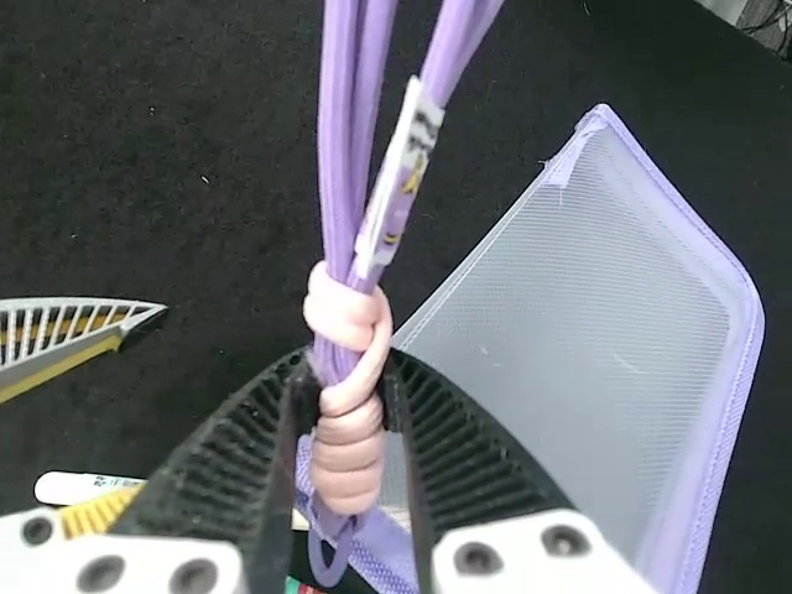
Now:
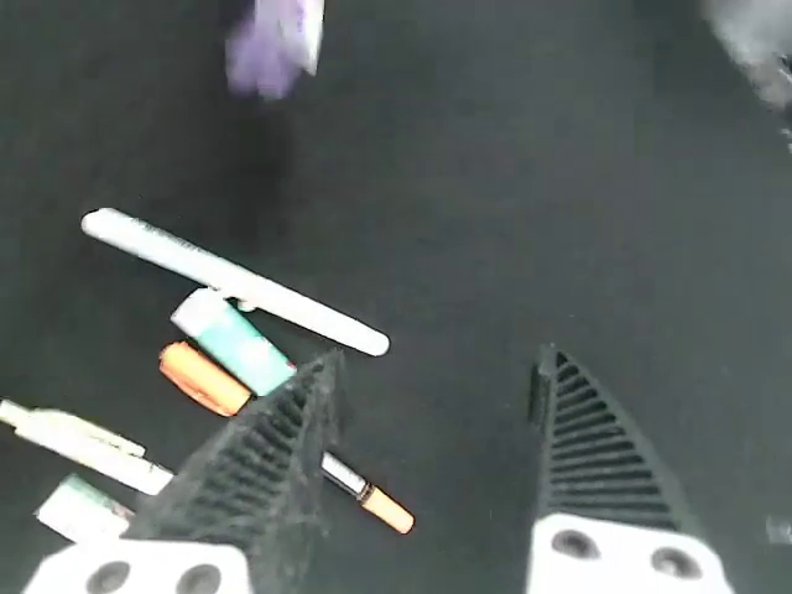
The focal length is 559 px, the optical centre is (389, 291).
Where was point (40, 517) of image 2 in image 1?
out of view
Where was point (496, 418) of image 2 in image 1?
hidden
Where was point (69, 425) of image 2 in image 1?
out of view
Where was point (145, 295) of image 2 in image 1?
hidden
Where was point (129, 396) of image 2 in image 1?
out of view
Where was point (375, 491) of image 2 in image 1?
out of view
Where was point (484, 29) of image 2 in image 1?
hidden
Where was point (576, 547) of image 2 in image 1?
on the gripper
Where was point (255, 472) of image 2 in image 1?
on the gripper
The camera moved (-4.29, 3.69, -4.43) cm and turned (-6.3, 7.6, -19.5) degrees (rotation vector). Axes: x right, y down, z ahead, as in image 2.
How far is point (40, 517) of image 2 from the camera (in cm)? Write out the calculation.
Match in image 1: out of view, so can't triangulate
Depth by eye ≈ 23.2 cm
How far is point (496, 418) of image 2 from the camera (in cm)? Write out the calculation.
Match in image 1: hidden, so can't triangulate
Depth by eye ≈ 30.0 cm
